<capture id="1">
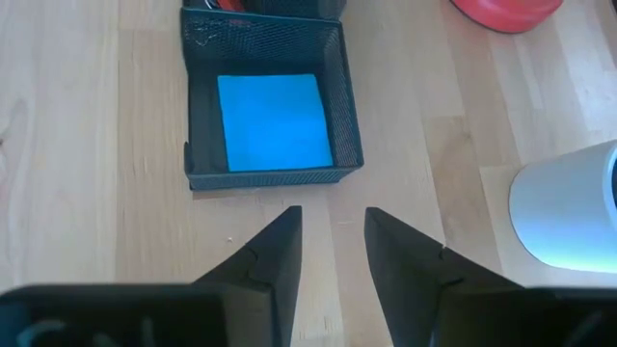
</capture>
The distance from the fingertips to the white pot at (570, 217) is 21.4 centimeters.
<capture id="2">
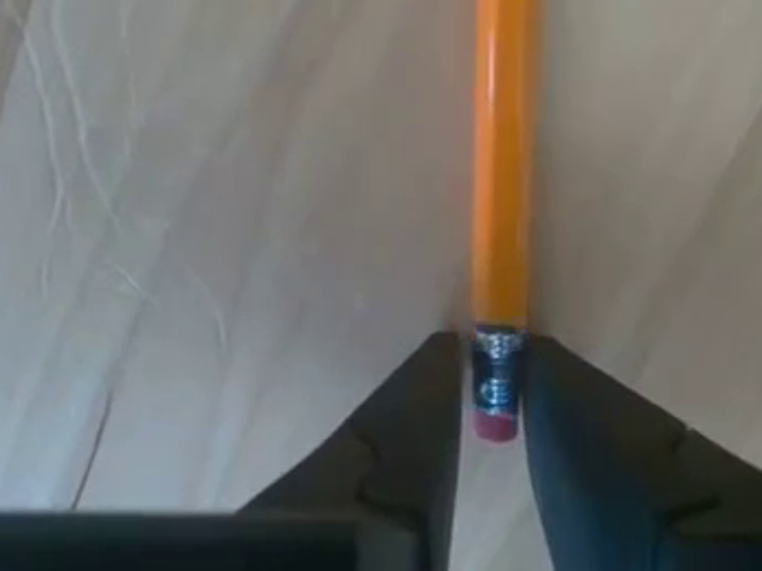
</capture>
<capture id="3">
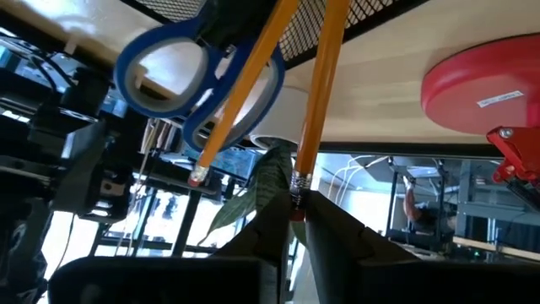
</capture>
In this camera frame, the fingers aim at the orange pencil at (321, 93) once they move up.
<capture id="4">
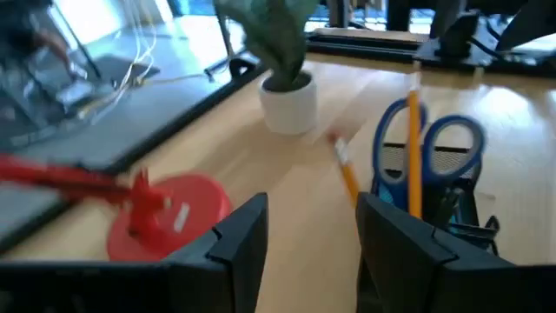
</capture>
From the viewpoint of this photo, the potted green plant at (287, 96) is 42.1 centimeters away.
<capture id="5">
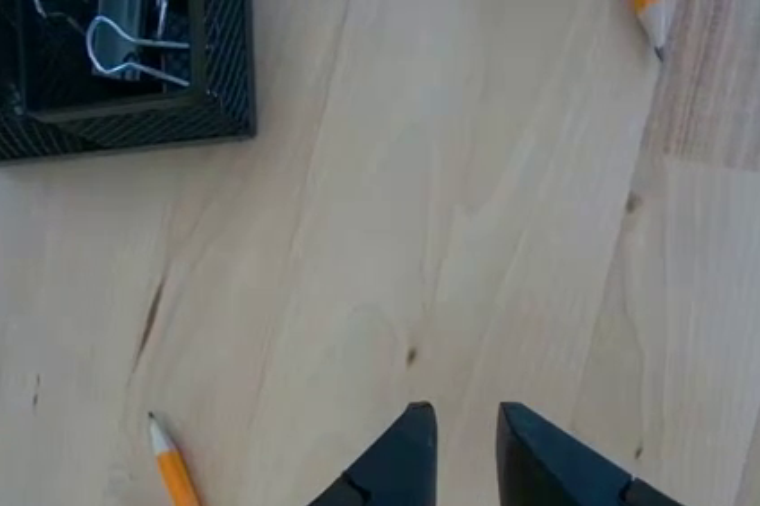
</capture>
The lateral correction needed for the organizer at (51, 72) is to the left.
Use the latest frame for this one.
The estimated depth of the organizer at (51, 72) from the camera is 16.2 centimeters.
